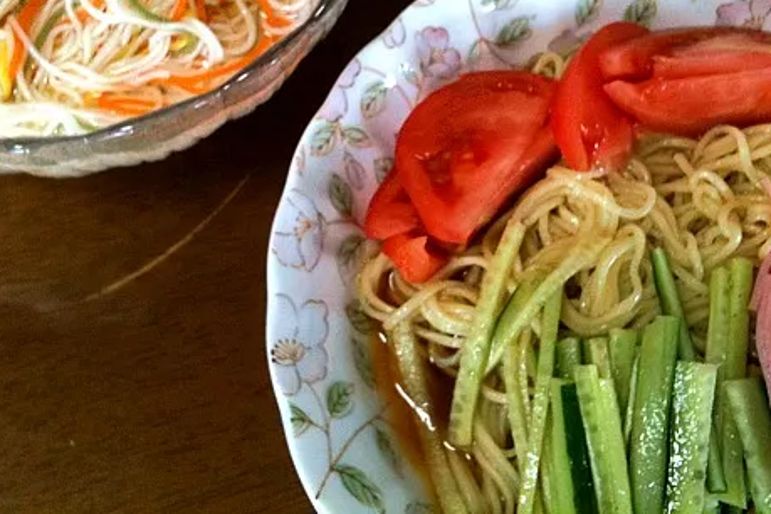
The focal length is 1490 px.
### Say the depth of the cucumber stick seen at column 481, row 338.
44.3 cm

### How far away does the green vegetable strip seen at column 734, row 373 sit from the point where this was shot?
43.0 cm

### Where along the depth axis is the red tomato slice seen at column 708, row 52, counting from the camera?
46.5 cm

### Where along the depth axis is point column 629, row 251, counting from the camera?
45.6 cm

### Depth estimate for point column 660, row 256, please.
45.2 cm

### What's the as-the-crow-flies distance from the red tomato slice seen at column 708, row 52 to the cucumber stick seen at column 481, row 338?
11.5 cm

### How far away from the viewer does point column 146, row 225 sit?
48.5 cm

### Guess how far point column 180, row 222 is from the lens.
48.6 cm

